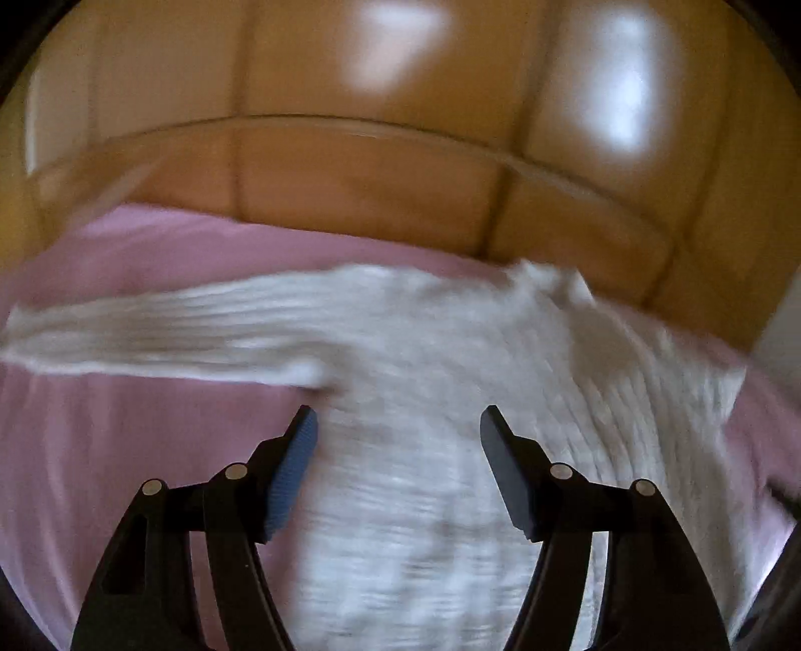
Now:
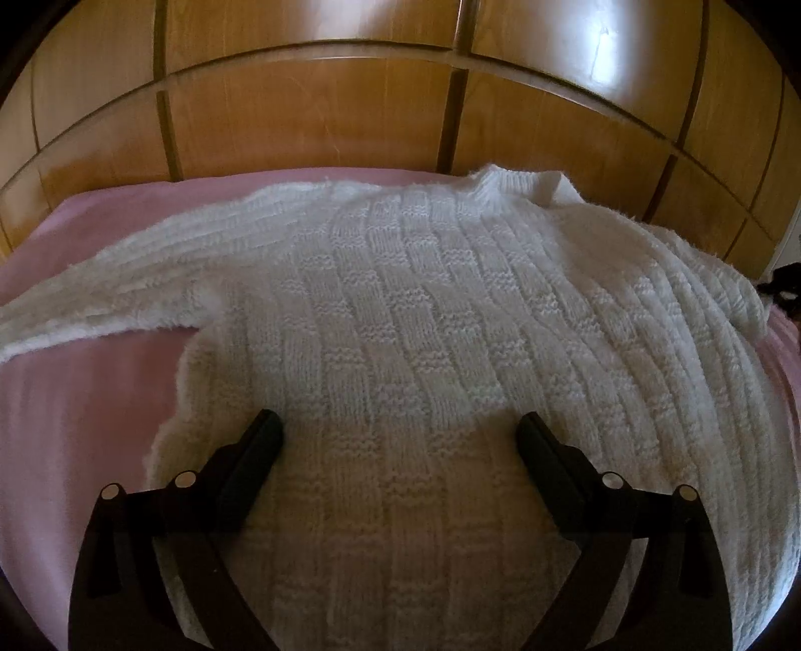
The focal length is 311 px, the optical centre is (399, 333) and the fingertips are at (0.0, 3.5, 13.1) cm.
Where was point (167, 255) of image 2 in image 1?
[272, 319]
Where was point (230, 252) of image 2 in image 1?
[330, 329]
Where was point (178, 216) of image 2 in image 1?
[270, 274]
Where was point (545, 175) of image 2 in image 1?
[567, 276]
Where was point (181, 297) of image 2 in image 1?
[297, 364]
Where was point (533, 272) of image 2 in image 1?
[549, 365]
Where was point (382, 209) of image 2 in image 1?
[445, 303]
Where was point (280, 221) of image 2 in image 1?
[367, 306]
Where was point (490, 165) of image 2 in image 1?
[523, 263]
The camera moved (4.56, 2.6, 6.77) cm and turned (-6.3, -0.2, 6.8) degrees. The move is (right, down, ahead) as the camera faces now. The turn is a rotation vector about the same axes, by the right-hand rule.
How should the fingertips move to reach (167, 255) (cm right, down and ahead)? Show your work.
Match in image 1: (272, 319)
Lens distortion: too large to triangulate
Estimated depth ~ 16.3 cm
Right of the camera ~ -15.9 cm
Down from the camera ~ -5.3 cm
Offset = (right, down, depth) - fingertips = (-15.9, -5.3, 16.3) - (0.0, 3.5, 13.1) = (-15.9, -8.8, 3.2) cm
Between the fingers? no
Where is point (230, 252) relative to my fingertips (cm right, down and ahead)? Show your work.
Match in image 1: (330, 329)
Lens distortion: too large to triangulate
Estimated depth ~ 16.8 cm
Right of the camera ~ -10.6 cm
Down from the camera ~ -5.1 cm
Offset = (right, down, depth) - fingertips = (-10.6, -5.1, 16.8) - (0.0, 3.5, 13.1) = (-10.6, -8.6, 3.7) cm
Between the fingers? no
